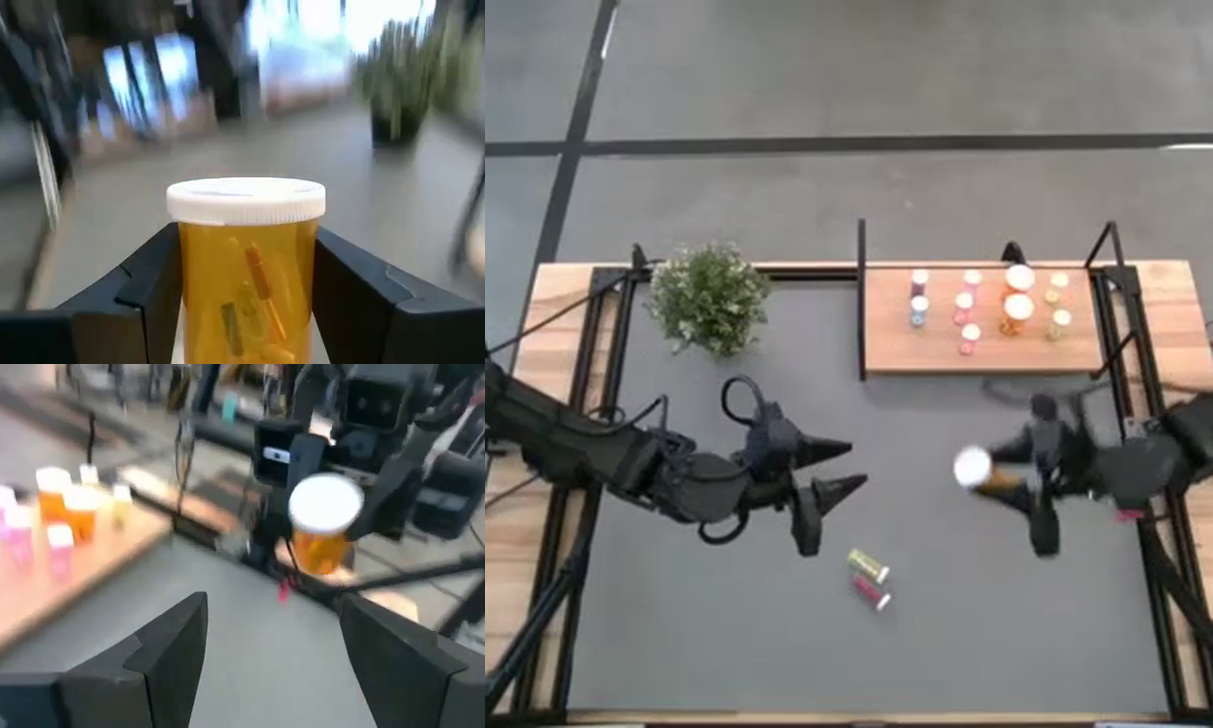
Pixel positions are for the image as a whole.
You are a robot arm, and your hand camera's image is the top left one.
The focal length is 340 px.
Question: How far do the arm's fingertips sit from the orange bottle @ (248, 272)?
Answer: It measures 27 millimetres.

